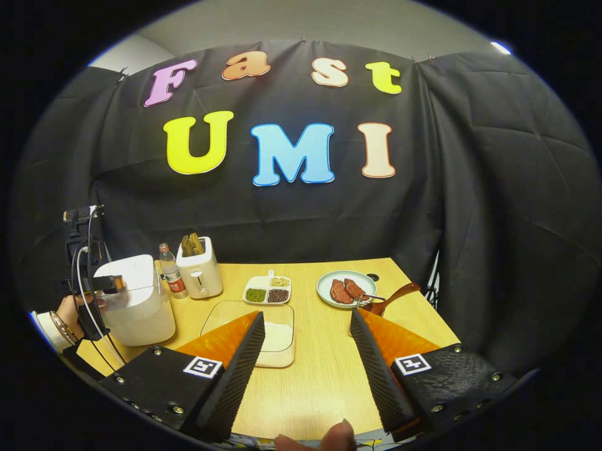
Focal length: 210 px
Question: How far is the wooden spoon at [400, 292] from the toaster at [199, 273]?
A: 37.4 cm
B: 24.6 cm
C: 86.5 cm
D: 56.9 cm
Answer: D

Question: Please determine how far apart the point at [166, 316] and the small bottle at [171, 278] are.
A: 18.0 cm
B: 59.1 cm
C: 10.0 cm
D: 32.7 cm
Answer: A

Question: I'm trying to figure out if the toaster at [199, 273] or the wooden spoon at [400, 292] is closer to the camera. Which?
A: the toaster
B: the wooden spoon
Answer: B

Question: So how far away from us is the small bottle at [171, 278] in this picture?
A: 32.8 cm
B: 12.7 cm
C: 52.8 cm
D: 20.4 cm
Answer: C

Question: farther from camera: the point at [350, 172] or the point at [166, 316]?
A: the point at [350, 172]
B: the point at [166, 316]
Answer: A

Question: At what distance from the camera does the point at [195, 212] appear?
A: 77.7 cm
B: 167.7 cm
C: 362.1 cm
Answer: A

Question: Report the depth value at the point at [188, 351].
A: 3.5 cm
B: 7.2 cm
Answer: B

